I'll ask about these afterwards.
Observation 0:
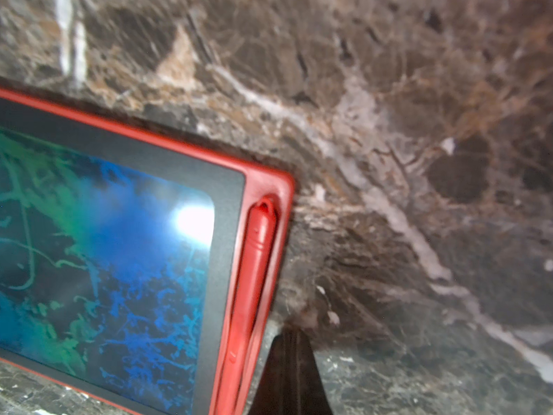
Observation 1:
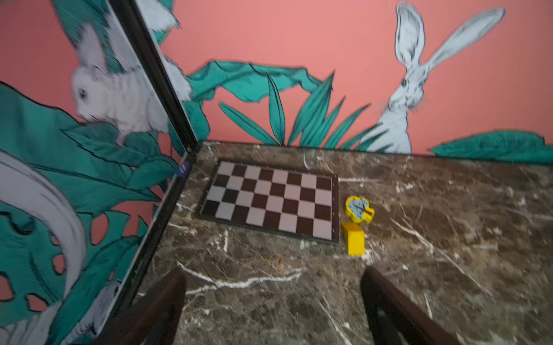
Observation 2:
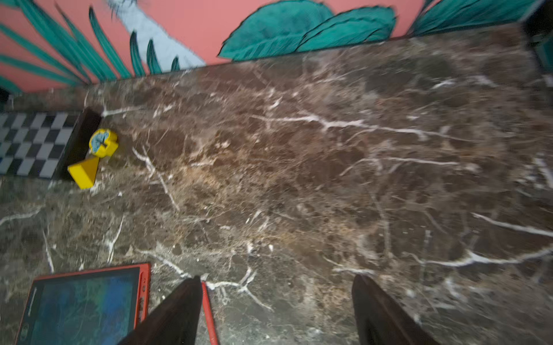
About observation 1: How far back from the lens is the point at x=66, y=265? Roughly 27.7 centimeters
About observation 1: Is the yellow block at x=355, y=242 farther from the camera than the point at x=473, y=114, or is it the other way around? The point at x=473, y=114
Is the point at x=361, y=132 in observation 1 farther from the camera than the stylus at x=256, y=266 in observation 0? Yes
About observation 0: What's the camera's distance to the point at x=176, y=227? Roughly 8.5 centimeters
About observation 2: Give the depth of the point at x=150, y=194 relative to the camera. Roughly 33.2 centimeters
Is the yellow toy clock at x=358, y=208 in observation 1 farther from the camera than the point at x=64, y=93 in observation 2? No
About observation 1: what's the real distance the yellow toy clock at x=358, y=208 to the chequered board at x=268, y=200 Roughly 18.7 centimeters
